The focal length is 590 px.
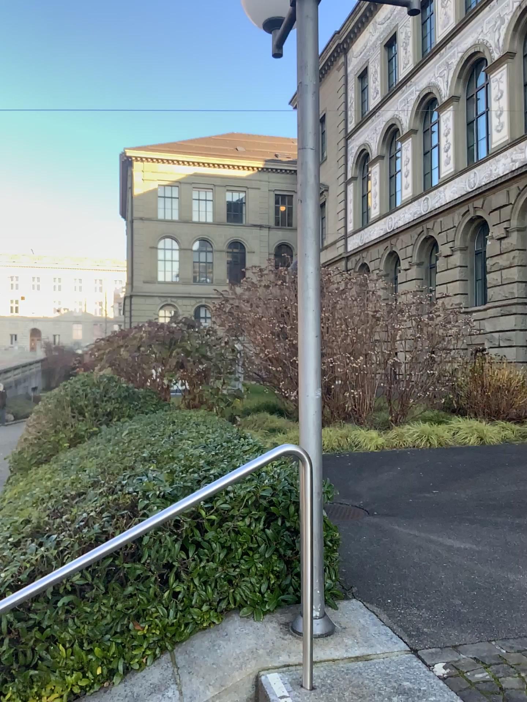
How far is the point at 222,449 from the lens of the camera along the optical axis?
4.04m

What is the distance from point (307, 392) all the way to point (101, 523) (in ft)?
4.64

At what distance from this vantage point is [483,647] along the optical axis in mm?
2654

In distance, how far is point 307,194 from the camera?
2.80 meters

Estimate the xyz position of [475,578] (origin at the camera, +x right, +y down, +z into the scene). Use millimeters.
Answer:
(1270, 1408, 3518)

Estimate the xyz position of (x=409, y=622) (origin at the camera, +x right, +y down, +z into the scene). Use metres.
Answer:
(0.73, 1.39, 2.93)

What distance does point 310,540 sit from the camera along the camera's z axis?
7.84 feet

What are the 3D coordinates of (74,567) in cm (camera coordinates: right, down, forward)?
(-73, 87, 229)

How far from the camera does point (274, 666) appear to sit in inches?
99.9

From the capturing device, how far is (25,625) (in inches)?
115

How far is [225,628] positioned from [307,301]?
1675 millimetres

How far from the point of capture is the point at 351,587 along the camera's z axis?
3.43 m

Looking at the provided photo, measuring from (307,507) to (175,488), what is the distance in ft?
4.56

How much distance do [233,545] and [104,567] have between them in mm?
673

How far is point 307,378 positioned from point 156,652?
62.1 inches

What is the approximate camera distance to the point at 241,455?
3973 mm

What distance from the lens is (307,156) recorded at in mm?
2760
